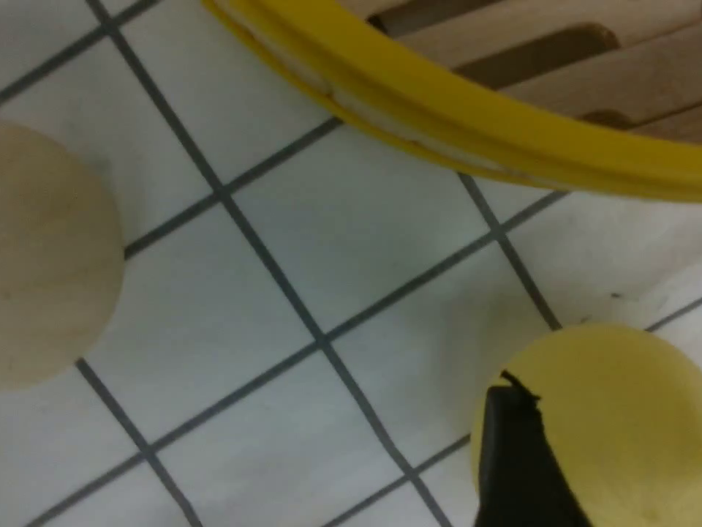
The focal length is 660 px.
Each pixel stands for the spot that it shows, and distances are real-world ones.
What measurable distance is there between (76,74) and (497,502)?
0.389 feet

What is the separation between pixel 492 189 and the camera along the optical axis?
15.0 cm

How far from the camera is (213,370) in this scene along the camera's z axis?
15.2 centimetres

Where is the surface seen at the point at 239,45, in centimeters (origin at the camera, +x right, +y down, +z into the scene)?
(-2.4, -4.7, 14.3)

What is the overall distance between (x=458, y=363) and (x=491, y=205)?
0.038 metres

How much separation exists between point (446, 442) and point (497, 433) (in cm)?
6.2

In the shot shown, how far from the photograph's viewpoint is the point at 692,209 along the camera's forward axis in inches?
5.93

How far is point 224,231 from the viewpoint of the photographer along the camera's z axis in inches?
5.83

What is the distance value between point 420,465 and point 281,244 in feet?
0.204

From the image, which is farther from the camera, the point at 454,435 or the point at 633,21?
the point at 454,435

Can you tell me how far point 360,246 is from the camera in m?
0.150

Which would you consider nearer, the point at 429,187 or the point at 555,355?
the point at 555,355

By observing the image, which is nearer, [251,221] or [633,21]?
[633,21]

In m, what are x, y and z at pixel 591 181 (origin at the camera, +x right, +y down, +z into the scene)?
(0.035, -0.012, 0.096)

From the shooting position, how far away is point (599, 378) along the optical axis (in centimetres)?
12.2

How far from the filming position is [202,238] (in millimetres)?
148

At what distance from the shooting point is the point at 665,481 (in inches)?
4.61

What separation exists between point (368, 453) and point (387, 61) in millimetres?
100

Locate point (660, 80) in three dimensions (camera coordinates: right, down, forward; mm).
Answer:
(58, -34, 124)

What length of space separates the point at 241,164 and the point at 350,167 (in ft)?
0.079

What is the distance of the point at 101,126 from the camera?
0.470ft
